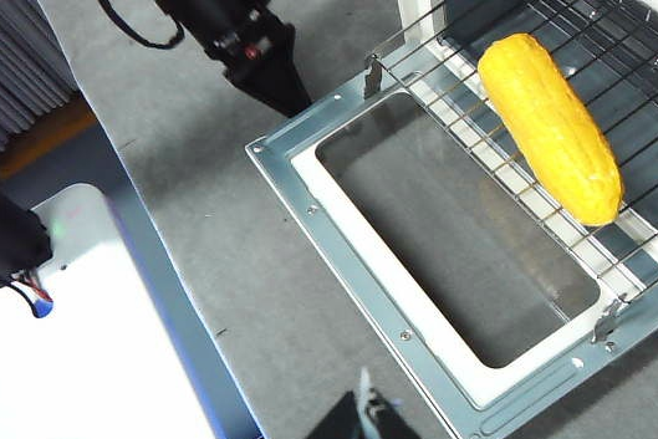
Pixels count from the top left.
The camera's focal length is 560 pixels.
Hit the oven at (501, 301) sideways toward the nearest side edge of the frame. Which way is that, left or right?
Answer: right
Rotating the image by a half turn, which half holds the oven at (501, 301), right or left?
Answer: left
Were the photo printed and hung upside down on a wall, which of the corn at (569, 154) or the oven at (501, 301) would be seen nearer the ceiling?
Answer: the oven
